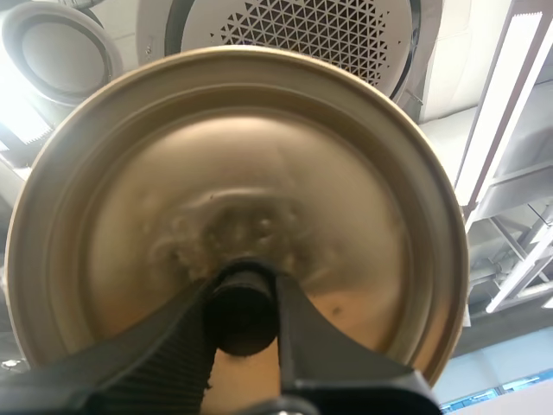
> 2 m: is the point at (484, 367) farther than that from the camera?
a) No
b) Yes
b
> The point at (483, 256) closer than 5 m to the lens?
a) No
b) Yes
b
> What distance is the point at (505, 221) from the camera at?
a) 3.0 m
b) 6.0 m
a
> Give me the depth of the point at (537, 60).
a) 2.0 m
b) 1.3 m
b
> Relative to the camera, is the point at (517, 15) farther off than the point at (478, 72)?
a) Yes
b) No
b
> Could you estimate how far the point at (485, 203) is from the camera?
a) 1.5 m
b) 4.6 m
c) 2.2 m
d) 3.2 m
c
